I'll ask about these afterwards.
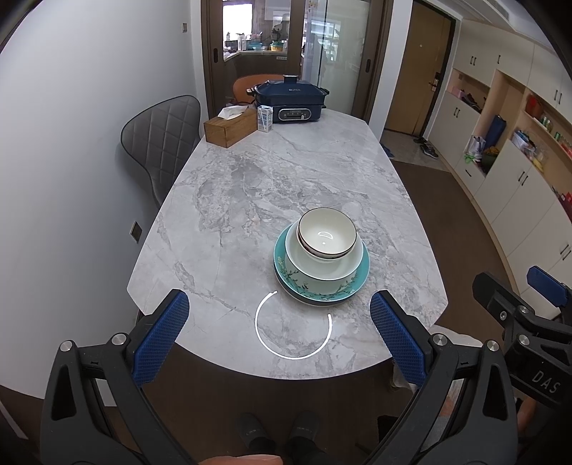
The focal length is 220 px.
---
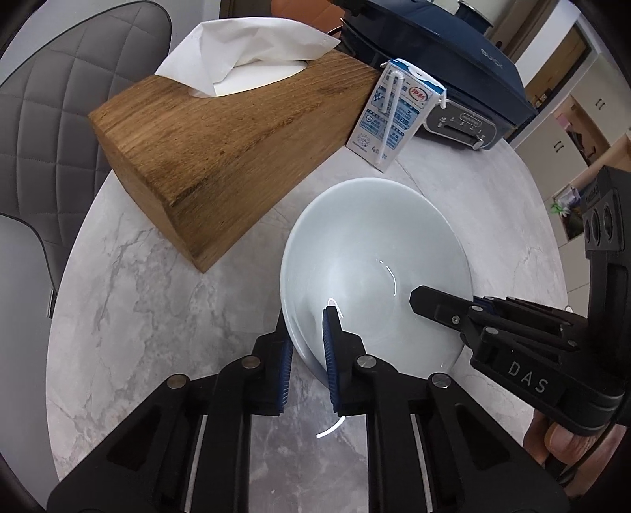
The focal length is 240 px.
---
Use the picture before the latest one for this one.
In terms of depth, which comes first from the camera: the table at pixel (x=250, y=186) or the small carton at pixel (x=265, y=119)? The table.
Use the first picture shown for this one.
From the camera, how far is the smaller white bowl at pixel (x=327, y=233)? Approx. 430 mm.
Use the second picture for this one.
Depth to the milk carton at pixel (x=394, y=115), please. Approx. 186 mm.
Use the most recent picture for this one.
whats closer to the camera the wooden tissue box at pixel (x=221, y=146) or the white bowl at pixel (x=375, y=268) The wooden tissue box.
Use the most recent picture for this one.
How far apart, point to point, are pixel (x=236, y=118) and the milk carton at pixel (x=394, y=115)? Approx. 150 mm.
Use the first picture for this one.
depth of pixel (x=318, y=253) Approx. 396 mm.
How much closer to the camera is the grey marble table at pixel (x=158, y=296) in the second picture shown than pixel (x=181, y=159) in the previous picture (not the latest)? 896 mm.
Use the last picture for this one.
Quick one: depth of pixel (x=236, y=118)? Approx. 108 mm.
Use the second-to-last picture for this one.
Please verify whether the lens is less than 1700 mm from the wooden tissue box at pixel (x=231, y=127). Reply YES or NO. YES.
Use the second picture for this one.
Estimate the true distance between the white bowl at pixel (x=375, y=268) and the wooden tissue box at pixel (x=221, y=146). Approx. 122 mm.
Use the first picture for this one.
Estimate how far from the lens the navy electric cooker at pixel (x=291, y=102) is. Approx. 864 mm.
